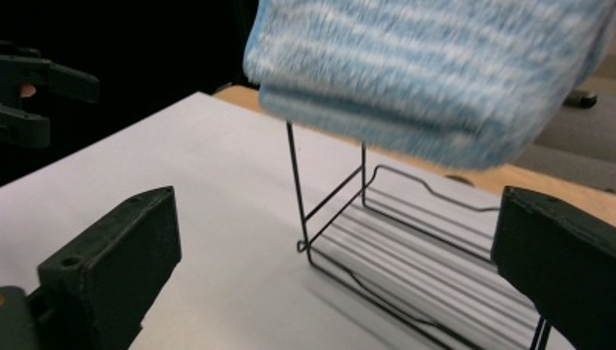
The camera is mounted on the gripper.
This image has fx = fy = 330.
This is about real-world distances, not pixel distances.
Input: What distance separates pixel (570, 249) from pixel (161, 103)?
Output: 69.1 in.
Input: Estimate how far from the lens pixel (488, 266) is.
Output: 13.0 in.
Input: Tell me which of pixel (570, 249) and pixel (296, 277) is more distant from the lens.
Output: Pixel (296, 277).
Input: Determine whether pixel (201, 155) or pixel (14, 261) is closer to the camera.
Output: Pixel (14, 261).
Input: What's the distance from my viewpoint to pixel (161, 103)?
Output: 63.2 in.
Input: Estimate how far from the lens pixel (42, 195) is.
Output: 19.2 in.
